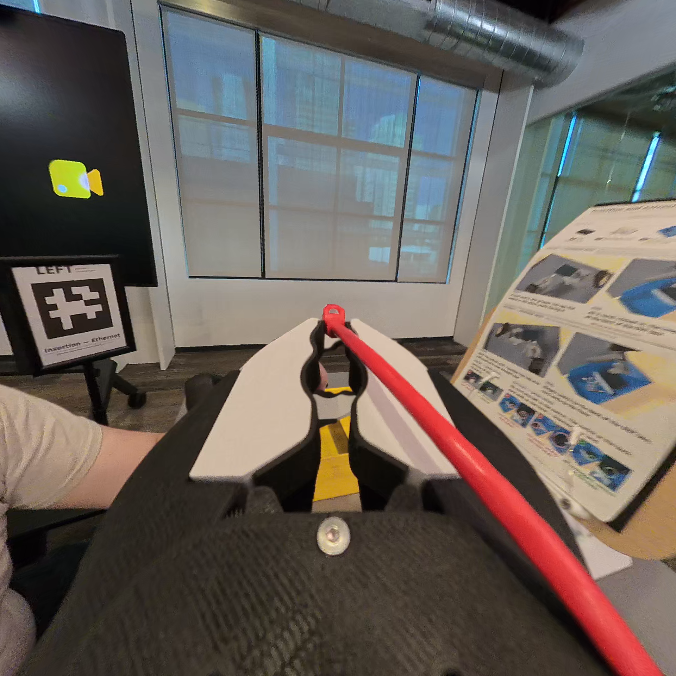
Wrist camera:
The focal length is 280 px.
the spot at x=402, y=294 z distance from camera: 3.4 m
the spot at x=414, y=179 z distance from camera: 3.1 m
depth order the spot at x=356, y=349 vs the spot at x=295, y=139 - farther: the spot at x=295, y=139
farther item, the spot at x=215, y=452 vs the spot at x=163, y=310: the spot at x=163, y=310
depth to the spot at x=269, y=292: 3.0 m
